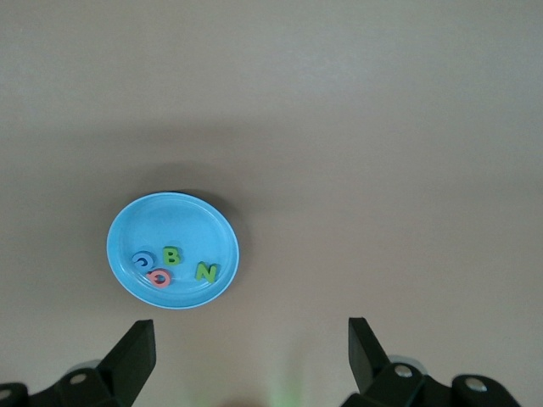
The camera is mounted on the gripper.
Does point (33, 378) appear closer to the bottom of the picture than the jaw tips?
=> Yes.
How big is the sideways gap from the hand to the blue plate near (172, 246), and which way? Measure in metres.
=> The left-right offset of the blue plate near (172, 246) with respect to the end effector is 0.14 m to the left.
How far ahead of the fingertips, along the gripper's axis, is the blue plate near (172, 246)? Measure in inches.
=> Moving straight along its axis, the tool tip reaches the level of the blue plate near (172, 246) after 14 in.
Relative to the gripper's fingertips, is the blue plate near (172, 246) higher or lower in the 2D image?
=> In the 2D image, the blue plate near (172, 246) appears higher than the gripper's fingertips.
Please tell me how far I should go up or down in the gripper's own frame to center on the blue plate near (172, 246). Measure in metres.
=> In the gripper's frame, the vertical correction needed to align with the blue plate near (172, 246) is 0.05 m down.
